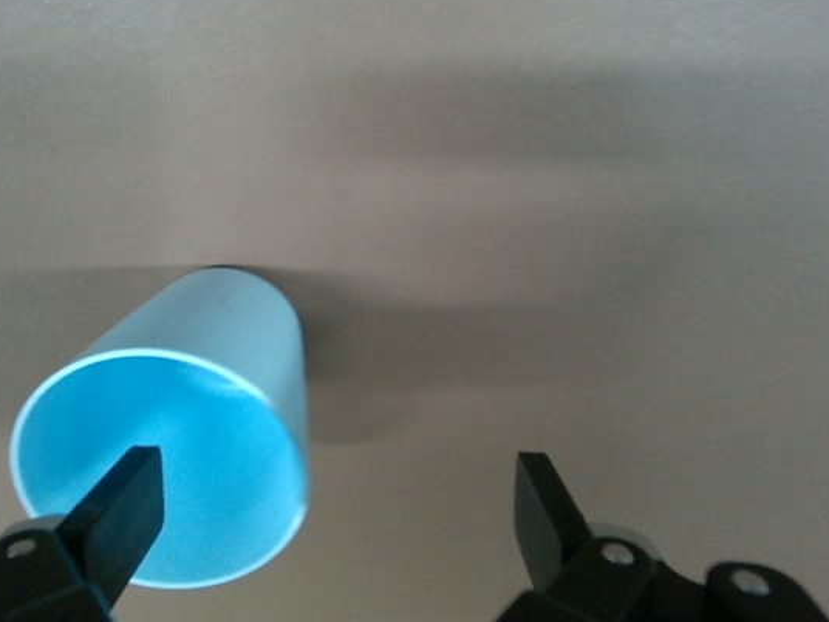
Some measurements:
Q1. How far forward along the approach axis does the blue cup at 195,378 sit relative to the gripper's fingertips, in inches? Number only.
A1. 3.0

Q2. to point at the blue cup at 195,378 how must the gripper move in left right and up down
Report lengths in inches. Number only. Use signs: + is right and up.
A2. [-2.5, 0.3]

